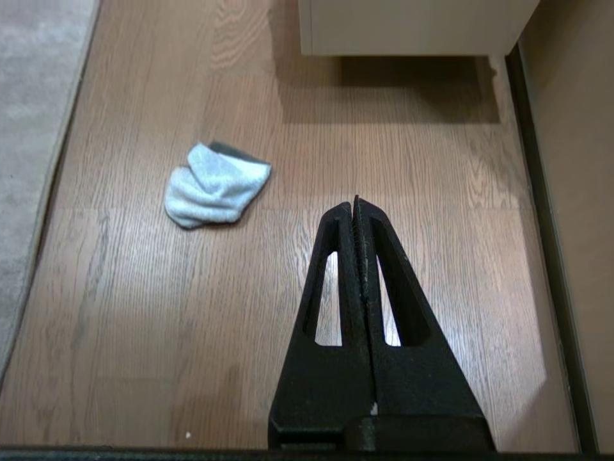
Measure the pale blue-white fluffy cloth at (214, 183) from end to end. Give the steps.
Actual span ≈ 17.8 cm
Endpoints: (182, 226), (239, 151)
Span in pixels = √((239 − 182)² + (226 − 151)²) = 94 px
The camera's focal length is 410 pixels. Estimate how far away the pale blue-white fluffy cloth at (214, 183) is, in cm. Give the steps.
Depth = focal length × actual span / span in pixels = 410 × 17.8 / 94 = 77.6 cm
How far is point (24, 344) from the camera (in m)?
0.676
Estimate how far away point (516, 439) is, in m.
0.624
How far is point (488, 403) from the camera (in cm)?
63.8
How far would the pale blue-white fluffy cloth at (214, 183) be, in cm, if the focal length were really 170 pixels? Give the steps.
Depth = focal length × actual span / span in pixels = 170 × 17.8 / 94 = 32.2 cm
